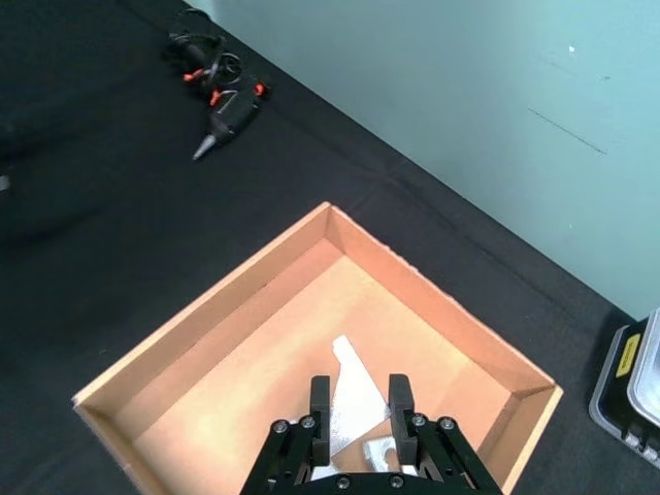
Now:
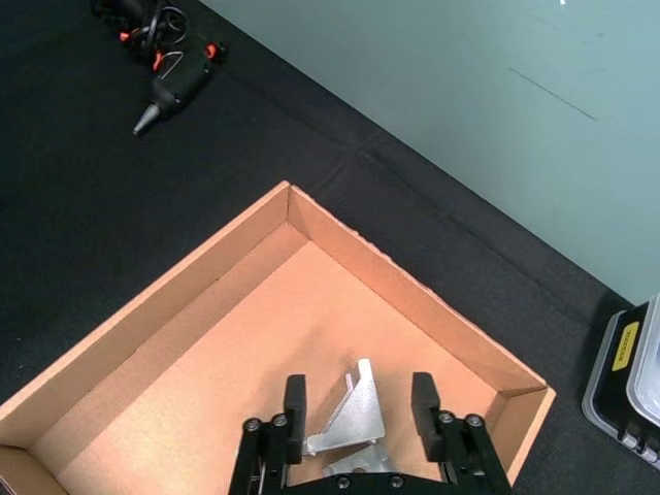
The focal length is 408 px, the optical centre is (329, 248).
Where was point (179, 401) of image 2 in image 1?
[233, 387]
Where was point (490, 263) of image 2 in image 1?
[505, 279]
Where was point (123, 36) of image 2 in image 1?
[186, 77]
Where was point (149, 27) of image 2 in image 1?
[210, 70]
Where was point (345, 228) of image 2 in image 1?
[378, 243]
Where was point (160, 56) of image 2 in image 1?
[217, 93]
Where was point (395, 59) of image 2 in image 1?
[417, 94]
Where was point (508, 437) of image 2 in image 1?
[519, 434]
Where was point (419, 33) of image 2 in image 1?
[440, 72]
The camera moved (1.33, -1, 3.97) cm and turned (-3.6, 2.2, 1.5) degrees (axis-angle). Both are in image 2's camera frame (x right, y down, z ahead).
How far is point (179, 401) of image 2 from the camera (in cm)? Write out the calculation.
In image 1: (233, 387)
Lens distortion: small
Corrected for the turn = (233, 387) rotated by (3.6, -2.2, -1.5) degrees = (222, 363)
Disparity in x = 222 - 179 = 43 px
Pixels from centre = 222 - 329 = -107 px
Depth = (focal length × move right - pixels from centre × move ahead) / disparity = (408 × 1.33 - (-107) × 3.97) / 43 = (542.64 - (-424.79)) / 43 = 967.43 / 43 = 22.5 cm
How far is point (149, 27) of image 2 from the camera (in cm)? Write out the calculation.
In image 1: (210, 70)
Lens distortion: small
Corrected for the turn = (210, 70) rotated by (3.6, -2.2, -1.5) degrees = (184, 40)
Disparity in x = 184 - 149 = 35 px
Pixels from centre = 184 - 329 = -145 px
Depth = (focal length × move right - pixels from centre × move ahead) / disparity = (408 × 1.33 - (-145) × 3.97) / 35 = (542.64 - (-575.65)) / 35 = 1118.29 / 35 = 32.0 cm
